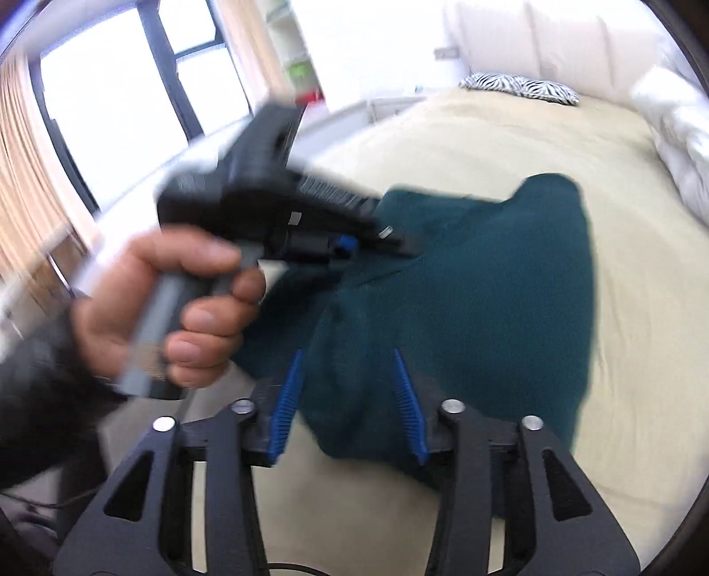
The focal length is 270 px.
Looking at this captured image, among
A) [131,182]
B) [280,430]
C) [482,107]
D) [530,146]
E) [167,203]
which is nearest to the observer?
[280,430]

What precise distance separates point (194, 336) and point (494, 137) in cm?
50.4

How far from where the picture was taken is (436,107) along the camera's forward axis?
25.06 inches

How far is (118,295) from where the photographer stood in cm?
10.5

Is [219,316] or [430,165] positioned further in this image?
[430,165]

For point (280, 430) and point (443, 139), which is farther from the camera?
point (443, 139)

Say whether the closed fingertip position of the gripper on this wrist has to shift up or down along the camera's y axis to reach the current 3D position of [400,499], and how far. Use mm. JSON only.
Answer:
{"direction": "down", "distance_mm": 61}

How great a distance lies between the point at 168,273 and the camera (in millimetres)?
122

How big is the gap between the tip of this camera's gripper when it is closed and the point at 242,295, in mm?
63

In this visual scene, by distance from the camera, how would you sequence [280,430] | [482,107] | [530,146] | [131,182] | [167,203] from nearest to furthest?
1. [280,430]
2. [167,203]
3. [530,146]
4. [482,107]
5. [131,182]

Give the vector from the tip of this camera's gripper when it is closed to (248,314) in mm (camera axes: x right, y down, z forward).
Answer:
(-54, -21, 6)

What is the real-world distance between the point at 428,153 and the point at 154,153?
1.86 metres

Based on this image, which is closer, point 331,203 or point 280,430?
point 280,430

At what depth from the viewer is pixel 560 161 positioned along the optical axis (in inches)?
11.07

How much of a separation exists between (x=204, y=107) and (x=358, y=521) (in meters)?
2.16

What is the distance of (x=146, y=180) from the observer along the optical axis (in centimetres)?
132.7

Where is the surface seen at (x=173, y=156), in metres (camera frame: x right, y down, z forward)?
(-1.186, -0.854, 1.424)

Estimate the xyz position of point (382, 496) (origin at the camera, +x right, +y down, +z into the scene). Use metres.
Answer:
(0.015, 0.098, 0.099)

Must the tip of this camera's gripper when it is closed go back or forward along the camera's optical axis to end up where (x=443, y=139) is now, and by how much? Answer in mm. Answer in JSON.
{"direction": "forward", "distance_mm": 275}

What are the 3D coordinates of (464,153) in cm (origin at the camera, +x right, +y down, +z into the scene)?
(16.5, -19.0, 34.4)

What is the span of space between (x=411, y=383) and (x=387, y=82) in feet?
6.17

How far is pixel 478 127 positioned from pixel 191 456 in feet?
1.94

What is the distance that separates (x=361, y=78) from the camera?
4.289ft

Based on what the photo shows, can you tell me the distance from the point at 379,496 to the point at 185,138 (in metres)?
2.08

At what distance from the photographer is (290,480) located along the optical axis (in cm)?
11.3

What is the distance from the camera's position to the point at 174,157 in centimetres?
142.0

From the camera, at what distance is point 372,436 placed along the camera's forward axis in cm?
11.3
